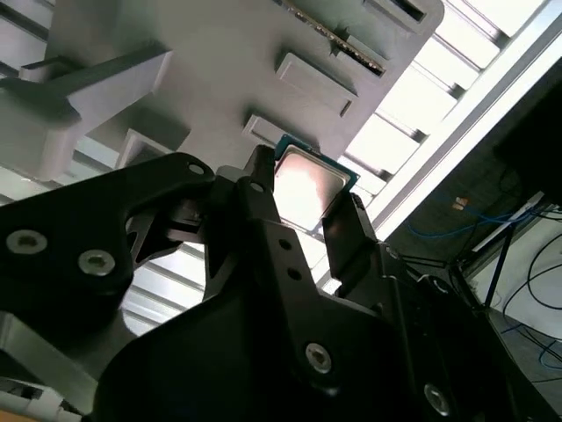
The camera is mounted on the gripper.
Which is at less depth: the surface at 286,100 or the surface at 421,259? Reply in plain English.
That would be the surface at 286,100.
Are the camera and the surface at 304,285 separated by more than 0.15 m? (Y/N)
N
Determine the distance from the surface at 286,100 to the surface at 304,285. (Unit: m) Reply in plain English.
I get 0.194 m.
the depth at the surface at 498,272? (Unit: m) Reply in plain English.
Its depth is about 1.061 m.
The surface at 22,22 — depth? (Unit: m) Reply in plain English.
It's roughly 0.235 m from the lens.
